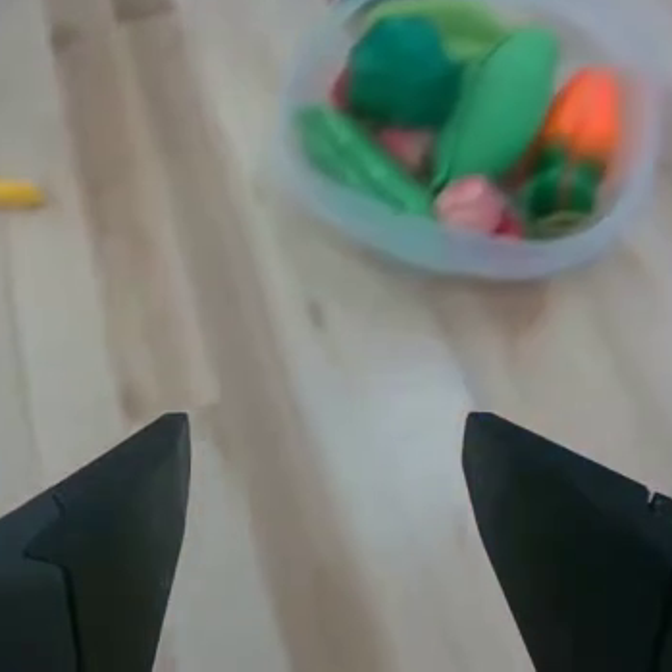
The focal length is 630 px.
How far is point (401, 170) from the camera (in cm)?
30.2
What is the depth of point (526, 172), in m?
0.298
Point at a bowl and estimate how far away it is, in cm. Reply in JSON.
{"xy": [441, 249], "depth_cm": 27.7}
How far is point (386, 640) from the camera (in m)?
0.249
